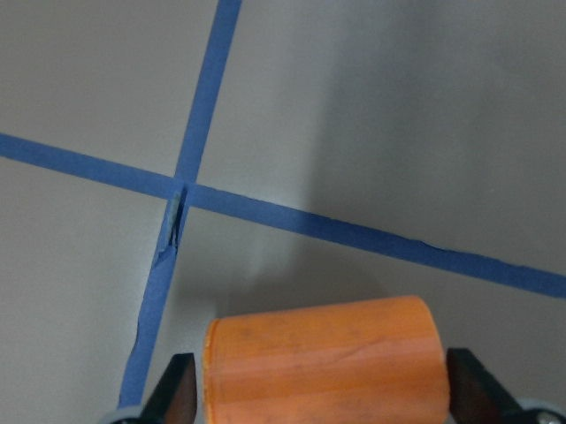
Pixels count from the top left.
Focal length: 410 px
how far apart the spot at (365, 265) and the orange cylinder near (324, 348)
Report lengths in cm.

5.0 centimeters

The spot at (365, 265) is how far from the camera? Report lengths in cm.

17.7 centimeters

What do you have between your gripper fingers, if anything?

I have an orange object with a rounded edge between my fingers.

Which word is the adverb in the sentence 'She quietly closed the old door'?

The adverb is 'quietly'.

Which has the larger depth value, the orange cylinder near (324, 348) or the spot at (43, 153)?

The spot at (43, 153)

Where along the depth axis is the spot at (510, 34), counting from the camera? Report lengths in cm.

17.5 centimeters

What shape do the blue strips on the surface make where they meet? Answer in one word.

Cross

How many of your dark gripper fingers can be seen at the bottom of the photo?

Two dark gripper fingers can be seen.

